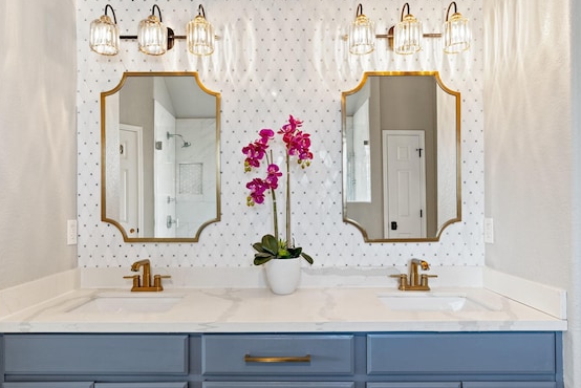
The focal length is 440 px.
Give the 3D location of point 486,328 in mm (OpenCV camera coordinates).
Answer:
(650, 448, 1442)

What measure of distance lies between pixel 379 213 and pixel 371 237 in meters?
0.12

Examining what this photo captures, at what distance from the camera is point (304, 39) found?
6.95ft

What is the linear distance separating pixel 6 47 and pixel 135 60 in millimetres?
623

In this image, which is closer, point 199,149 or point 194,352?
point 194,352

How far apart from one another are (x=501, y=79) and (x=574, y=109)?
0.56 metres

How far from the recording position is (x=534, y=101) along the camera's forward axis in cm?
162

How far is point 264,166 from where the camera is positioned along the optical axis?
6.91ft

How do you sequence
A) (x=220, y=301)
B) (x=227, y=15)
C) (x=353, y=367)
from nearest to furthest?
1. (x=353, y=367)
2. (x=220, y=301)
3. (x=227, y=15)

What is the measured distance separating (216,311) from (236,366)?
222 mm

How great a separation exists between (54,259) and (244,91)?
3.72 ft

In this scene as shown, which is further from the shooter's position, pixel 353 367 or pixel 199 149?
pixel 199 149

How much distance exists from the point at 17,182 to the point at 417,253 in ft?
5.63

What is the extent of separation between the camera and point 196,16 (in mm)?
2078

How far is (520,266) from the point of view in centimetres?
173

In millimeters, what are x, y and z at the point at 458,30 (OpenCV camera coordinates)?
(751, -727, 1965)

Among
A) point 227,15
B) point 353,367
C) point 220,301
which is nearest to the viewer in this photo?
point 353,367

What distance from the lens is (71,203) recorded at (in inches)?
80.2

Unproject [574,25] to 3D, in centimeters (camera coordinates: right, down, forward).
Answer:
(90, -53, 140)

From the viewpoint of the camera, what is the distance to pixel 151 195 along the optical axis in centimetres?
208

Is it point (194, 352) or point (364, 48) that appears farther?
point (364, 48)

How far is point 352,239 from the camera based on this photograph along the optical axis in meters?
2.09

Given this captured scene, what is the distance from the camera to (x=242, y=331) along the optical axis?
4.80 ft
